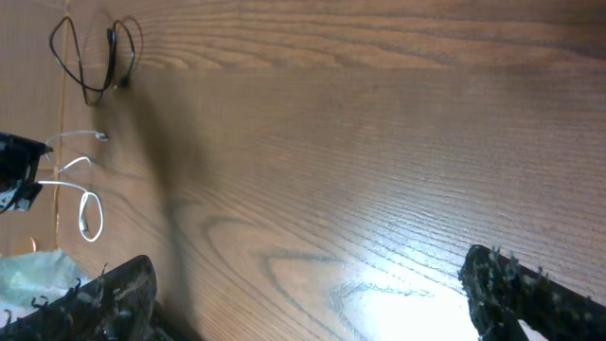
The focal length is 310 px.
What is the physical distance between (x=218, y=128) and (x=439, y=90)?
267 mm

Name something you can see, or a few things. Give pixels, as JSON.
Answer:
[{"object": "white cable", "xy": [84, 196]}]

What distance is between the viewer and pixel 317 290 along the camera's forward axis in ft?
1.017

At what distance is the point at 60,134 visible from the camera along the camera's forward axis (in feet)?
2.473

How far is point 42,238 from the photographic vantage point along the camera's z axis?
2.515ft

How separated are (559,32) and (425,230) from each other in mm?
161

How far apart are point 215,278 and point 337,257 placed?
0.193 meters

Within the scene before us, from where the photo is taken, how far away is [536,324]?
0.218ft

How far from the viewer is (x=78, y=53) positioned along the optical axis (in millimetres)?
683

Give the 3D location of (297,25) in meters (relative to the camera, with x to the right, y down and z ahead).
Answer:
(-0.003, -0.151, 0.321)

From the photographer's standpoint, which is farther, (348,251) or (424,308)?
(348,251)

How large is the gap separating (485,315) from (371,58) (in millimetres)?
235

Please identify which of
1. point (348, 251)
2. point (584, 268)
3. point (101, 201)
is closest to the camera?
point (584, 268)

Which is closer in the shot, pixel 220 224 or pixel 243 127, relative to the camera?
pixel 243 127

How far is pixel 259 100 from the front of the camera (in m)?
0.354

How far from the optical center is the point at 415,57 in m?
0.250

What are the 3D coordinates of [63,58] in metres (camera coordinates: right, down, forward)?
(-0.564, -0.264, 0.726)

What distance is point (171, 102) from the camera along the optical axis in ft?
1.515
